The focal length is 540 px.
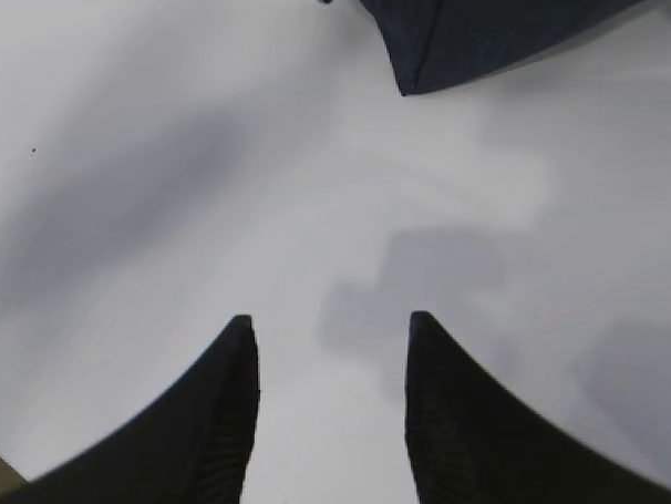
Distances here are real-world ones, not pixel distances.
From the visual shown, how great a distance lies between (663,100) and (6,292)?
0.306 meters

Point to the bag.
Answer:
(496, 24)

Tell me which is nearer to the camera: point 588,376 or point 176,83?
point 588,376

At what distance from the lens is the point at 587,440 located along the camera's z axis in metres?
0.183

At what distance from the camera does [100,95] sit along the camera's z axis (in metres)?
0.298

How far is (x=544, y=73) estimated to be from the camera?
0.242m

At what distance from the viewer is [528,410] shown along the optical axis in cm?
8.3

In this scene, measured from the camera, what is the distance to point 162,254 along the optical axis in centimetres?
25.0

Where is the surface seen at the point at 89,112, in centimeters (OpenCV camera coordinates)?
(-13.4, -7.6, 29.5)

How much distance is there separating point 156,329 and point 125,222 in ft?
0.195

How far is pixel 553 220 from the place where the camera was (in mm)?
214

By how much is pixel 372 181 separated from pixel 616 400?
0.409ft

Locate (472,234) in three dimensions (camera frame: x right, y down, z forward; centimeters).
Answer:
(5.5, -0.7, 22.0)

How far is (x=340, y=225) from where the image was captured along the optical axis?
235mm

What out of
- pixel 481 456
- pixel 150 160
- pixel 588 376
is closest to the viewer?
pixel 481 456

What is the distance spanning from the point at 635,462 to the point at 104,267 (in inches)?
8.88

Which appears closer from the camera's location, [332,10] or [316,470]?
[316,470]

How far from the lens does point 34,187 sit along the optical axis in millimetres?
283
